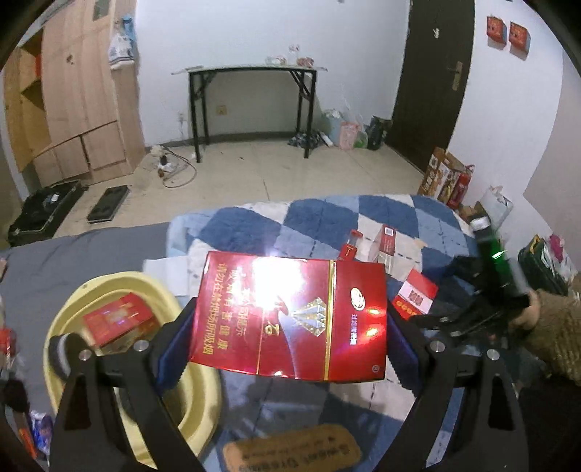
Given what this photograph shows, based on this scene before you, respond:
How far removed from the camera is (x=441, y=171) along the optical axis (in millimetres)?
1089

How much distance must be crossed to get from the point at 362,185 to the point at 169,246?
1.38 m

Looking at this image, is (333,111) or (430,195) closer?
(430,195)

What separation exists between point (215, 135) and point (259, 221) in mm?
1752

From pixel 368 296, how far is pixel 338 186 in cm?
140.9

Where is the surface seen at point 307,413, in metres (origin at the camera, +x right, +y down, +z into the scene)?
(0.025, 0.193, 0.203)

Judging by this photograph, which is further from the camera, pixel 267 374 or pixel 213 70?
pixel 213 70

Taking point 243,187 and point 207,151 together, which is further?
point 207,151

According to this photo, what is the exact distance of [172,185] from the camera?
1.31 metres

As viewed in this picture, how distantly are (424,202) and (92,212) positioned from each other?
1625 mm

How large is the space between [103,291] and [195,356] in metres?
0.27

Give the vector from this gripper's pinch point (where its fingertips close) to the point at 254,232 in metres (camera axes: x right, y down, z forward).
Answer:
(-0.049, -0.050, 0.226)

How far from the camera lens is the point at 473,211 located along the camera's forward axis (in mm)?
1007

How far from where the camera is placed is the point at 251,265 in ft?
0.34

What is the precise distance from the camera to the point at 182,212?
1142 mm

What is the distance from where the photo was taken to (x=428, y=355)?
0.209 feet

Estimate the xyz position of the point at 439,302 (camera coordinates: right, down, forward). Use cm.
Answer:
(24.2, 9.5, 28.6)

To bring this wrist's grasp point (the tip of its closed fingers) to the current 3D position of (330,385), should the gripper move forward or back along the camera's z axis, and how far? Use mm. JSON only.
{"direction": "forward", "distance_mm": 94}

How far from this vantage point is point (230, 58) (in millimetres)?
1291

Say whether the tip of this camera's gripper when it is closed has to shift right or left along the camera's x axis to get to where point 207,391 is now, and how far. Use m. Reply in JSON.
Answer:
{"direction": "left", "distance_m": 0.081}

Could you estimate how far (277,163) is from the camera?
62.00 inches

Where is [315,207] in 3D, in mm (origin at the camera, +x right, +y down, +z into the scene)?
(54, -64, 406)

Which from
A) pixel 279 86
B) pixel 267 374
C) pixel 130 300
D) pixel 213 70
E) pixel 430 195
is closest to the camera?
pixel 267 374

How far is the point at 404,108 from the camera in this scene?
5.273 feet

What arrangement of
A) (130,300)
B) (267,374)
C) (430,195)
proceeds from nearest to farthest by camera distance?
(267,374) → (130,300) → (430,195)

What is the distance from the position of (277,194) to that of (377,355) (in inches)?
50.36

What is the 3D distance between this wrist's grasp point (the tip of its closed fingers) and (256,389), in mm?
163
